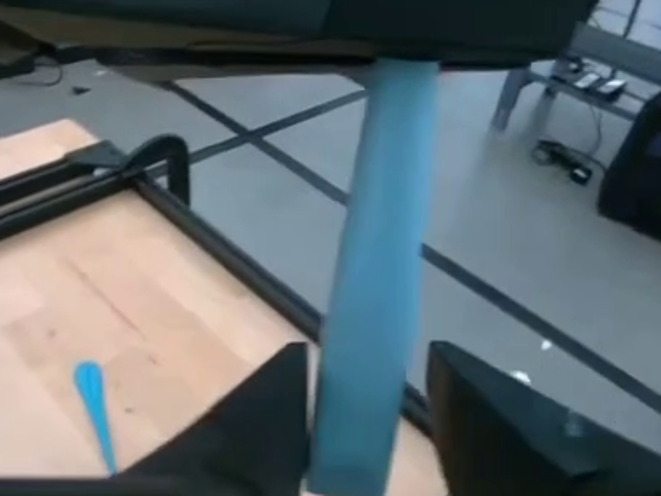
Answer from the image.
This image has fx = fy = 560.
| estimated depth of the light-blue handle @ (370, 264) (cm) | 8.9 |
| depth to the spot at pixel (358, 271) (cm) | 8.9 |
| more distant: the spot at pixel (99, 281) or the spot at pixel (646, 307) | spot at pixel (646, 307) |
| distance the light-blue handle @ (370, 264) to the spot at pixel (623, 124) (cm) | 325.2 |
